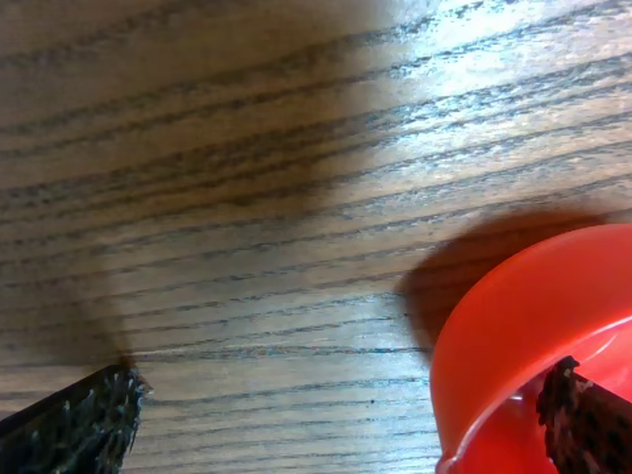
**Please tell me the depth of the surface at 237,102 as seen from the camera.**
roughly 7.5 cm

**How far do you reckon the surface at 248,389 is from the surface at 237,102?**
roughly 6.5 cm

**How far is the surface at 157,63 located from the surface at 121,166?**
roughly 1.9 cm

**is the surface at 165,116 closer than 10 cm to the camera**
yep

